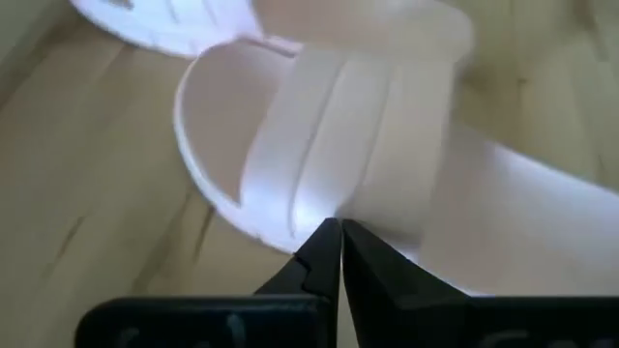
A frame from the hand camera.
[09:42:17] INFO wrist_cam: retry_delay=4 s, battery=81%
**Question:** how much further forward from the gripper tips to the strap @ (324,194)
**Answer:** Approximately 0.9 centimetres.

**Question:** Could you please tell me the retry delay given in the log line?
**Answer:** 4 s

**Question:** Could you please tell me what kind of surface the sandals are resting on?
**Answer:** A light wooden surface

**Question:** How far is the strap @ (324,194) displaced sideways from the gripper fingers?
**Answer:** About 0.6 centimetres left, I think.

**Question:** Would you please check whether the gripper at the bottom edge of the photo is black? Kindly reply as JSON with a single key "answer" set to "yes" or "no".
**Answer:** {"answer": "yes"}

**Question:** I want to point straight at the strap @ (324,194). In my camera view, up or down?
**Answer:** Needs to go up.

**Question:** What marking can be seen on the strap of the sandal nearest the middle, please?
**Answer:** Parallel grooves or seams

